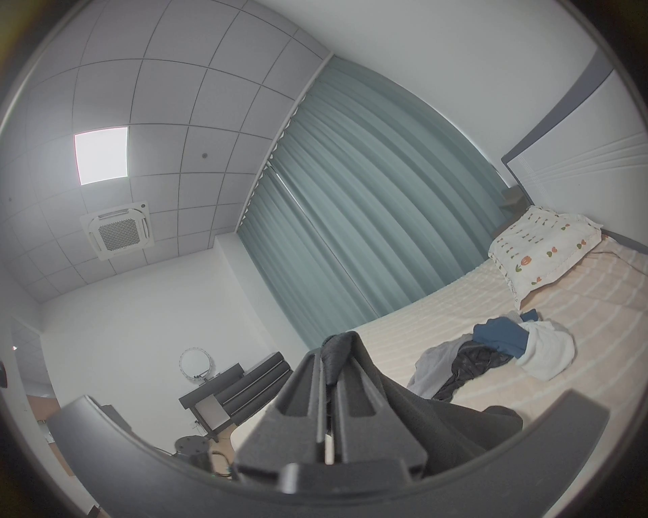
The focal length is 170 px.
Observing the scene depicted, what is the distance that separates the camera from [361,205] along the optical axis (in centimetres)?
166.2

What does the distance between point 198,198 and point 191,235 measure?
837 millimetres

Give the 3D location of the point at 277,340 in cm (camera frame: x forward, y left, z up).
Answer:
(266.9, 75.7, -133.3)

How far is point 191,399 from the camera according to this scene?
4.974 ft

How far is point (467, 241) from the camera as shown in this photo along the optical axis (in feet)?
3.851

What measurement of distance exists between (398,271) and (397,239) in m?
0.313

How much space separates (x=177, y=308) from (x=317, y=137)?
3.228m

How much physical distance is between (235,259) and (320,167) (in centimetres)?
222.6

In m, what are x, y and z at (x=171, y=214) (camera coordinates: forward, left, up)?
(1.929, 2.133, 0.626)

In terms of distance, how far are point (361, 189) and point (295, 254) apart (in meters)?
1.275

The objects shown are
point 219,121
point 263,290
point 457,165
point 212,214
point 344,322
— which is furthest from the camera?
point 263,290

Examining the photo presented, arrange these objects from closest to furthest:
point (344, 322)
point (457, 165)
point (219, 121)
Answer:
point (457, 165) < point (219, 121) < point (344, 322)

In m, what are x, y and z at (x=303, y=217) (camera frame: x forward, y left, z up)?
(2.144, 0.246, 0.528)

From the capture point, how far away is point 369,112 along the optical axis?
1.328 metres

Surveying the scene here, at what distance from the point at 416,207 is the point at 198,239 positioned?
335.2 centimetres

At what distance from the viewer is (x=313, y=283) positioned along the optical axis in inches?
91.88

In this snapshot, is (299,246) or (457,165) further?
(299,246)

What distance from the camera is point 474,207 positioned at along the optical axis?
1081 millimetres

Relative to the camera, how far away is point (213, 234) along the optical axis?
292.8cm

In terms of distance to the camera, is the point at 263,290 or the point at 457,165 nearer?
the point at 457,165

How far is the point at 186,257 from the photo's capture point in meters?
2.792

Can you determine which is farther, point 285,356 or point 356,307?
point 285,356

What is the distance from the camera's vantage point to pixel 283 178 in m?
2.191
